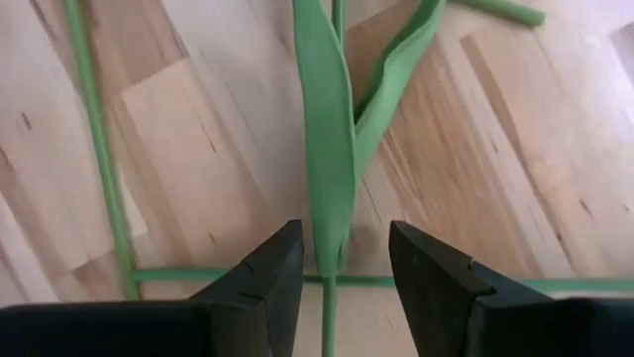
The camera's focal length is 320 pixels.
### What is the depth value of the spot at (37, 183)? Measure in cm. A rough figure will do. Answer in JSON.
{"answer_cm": 12}

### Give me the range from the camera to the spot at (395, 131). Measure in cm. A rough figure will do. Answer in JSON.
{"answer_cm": 12}

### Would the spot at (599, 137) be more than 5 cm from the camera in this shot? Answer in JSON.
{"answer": true}

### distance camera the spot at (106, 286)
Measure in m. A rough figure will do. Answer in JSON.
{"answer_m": 0.12}

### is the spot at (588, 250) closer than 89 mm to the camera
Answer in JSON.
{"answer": false}

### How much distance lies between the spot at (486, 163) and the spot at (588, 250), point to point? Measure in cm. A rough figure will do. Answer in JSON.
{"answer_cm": 5}

